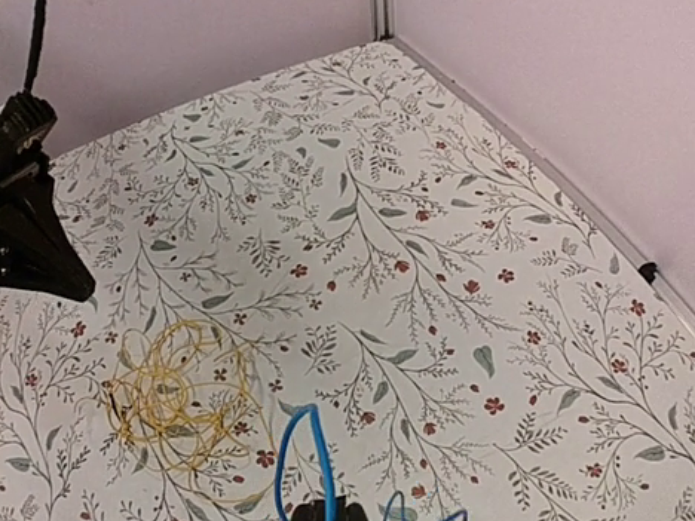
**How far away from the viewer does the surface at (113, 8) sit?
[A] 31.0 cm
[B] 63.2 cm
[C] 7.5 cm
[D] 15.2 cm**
[B] 63.2 cm

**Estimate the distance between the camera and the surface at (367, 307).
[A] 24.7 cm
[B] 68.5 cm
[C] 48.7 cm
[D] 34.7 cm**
[C] 48.7 cm

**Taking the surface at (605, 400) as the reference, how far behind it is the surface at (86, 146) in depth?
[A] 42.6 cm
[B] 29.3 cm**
[B] 29.3 cm

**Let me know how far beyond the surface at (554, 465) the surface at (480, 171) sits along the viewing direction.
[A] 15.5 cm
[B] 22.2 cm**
[B] 22.2 cm

